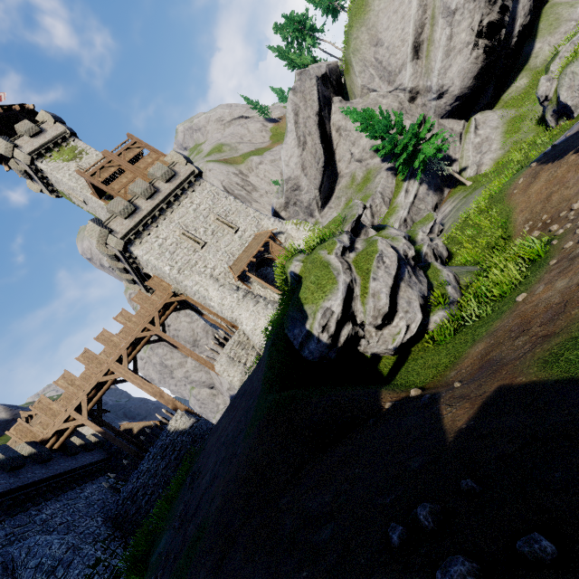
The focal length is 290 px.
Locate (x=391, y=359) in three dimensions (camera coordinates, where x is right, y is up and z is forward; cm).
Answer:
(363, -250, 1032)

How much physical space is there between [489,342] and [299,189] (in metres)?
30.1

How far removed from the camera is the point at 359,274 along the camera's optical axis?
10.4m

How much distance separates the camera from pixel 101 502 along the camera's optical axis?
66.8ft

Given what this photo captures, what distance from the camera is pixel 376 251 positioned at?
1053 centimetres

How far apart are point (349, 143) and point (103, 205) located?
2744cm

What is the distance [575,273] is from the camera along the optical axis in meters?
6.71

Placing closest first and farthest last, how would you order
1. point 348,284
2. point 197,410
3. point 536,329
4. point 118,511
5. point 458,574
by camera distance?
point 458,574 < point 536,329 < point 348,284 < point 118,511 < point 197,410

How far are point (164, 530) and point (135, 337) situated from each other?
15.4 m

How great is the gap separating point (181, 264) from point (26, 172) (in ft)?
74.2

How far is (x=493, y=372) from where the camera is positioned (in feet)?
18.9

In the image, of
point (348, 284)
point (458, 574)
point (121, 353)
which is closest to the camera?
point (458, 574)

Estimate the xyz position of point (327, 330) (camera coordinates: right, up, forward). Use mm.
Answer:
(1256, -1377, 9688)

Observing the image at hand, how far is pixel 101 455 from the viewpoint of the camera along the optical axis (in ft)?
87.4

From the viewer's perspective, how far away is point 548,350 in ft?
16.5

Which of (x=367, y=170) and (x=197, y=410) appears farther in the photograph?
(x=197, y=410)

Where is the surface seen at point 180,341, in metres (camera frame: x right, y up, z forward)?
(-21.51, -10.26, 57.12)

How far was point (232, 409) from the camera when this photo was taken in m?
16.4

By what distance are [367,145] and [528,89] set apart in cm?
1623

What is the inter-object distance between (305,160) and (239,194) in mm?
25249

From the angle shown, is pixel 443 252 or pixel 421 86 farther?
pixel 421 86

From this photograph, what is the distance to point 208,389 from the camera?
6619 cm

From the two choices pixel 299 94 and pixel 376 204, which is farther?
pixel 299 94
